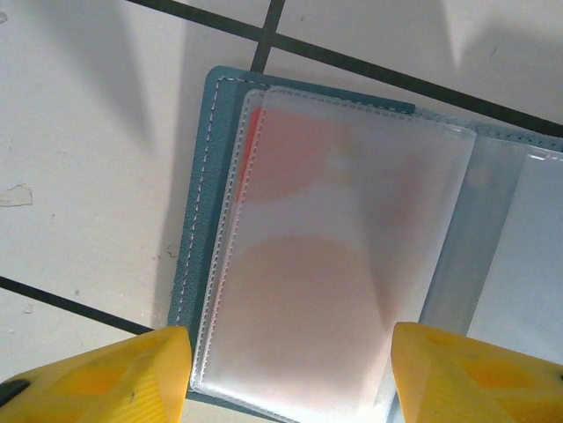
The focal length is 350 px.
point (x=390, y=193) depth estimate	9.5 cm
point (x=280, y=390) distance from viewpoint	10.6 cm
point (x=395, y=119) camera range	9.2 cm
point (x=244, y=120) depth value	9.6 cm
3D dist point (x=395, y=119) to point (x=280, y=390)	8.6 cm
